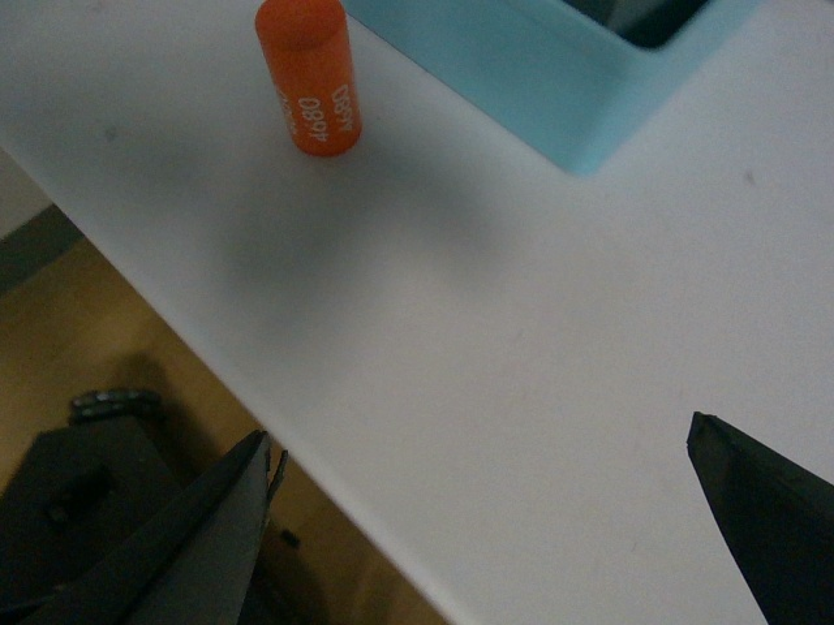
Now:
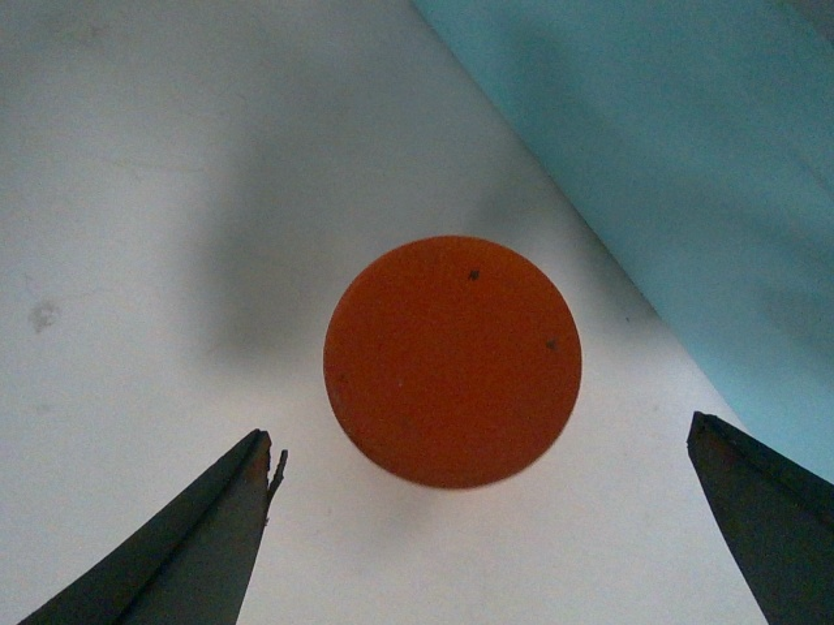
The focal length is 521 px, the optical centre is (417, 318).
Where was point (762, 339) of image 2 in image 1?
[455, 45]
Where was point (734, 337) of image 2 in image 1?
[450, 56]
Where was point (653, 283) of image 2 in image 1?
[419, 56]
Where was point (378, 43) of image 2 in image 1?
out of view
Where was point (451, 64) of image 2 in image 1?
out of view
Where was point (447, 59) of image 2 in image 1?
out of view
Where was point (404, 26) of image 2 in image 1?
out of view
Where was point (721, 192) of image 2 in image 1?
out of view
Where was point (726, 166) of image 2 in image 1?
out of view
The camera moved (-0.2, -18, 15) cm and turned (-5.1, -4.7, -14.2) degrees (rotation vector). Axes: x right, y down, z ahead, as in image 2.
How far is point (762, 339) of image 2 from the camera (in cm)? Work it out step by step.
Same point in image 1: (455, 45)
Lens distortion: small
Corrected for the turn = (455, 45) rotated by (5.1, 4.7, 14.2) degrees = (578, 3)
Disparity in y = 3 − 339 = -336 px
Pixels from centre = 3 − 318 = -315 px
Depth = (focal length × move down − pixels from centre × move ahead) / disparity = (521 × (-18) − (-315) × 15) / (-336) = (-9378 − (-4725)) / (-336) = -4653 / (-336) = 13.8 cm
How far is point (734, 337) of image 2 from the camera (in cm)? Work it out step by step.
Same point in image 1: (450, 56)
Lens distortion: small
Corrected for the turn = (450, 56) rotated by (5.1, 4.7, 14.2) degrees = (569, 14)
Disparity in y = 14 − 337 = -323 px
Pixels from centre = 14 − 318 = -304 px
Depth = (focal length × move down − pixels from centre × move ahead) / disparity = (521 × (-18) − (-304) × 15) / (-323) = (-9378 − (-4560)) / (-323) = -4818 / (-323) = 14.9 cm
